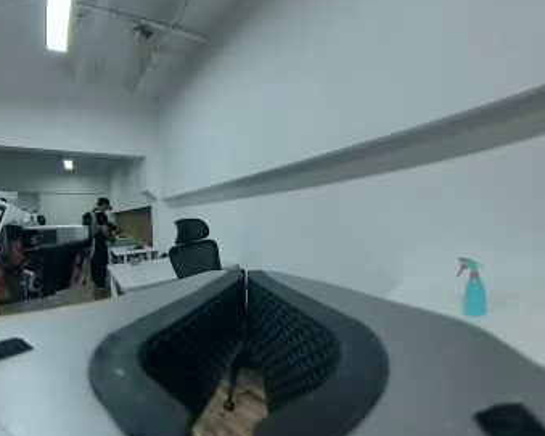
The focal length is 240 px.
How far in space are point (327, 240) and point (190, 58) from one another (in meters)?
2.46

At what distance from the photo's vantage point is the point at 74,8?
1.24m

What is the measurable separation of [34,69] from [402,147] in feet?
13.93

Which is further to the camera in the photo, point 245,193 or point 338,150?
point 245,193

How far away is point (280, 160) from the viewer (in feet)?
4.86

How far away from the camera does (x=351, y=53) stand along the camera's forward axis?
1029 mm

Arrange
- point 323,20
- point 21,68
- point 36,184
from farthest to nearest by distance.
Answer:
point 36,184
point 21,68
point 323,20

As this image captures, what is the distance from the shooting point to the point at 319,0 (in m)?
1.08

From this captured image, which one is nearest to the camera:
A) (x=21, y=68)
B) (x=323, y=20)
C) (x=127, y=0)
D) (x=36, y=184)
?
(x=323, y=20)

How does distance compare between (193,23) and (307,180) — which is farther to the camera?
(193,23)

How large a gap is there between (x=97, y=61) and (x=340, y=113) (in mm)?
3208

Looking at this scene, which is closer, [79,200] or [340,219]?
[340,219]

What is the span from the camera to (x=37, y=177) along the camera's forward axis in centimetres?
357.3

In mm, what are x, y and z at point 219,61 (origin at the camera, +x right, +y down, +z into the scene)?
(-469, -1404, 1869)

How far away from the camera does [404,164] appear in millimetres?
1106

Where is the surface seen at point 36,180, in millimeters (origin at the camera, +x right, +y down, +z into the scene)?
(-4686, -449, 3561)

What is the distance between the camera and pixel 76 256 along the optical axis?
0.30 metres

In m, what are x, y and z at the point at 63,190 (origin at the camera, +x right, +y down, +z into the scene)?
(-4.226, -0.326, 3.939)

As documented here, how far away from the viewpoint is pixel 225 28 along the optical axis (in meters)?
1.75

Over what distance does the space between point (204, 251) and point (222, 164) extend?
0.72 metres

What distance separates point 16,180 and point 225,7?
16.812ft

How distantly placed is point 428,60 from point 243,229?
173.6cm

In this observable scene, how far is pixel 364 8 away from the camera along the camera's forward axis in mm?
916
